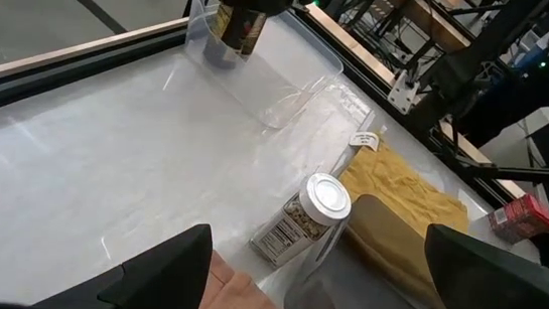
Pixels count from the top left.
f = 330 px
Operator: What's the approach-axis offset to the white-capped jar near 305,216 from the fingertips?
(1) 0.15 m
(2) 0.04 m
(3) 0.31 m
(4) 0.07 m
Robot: 1
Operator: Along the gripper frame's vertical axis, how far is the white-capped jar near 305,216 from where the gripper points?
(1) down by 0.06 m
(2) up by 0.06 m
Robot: 1
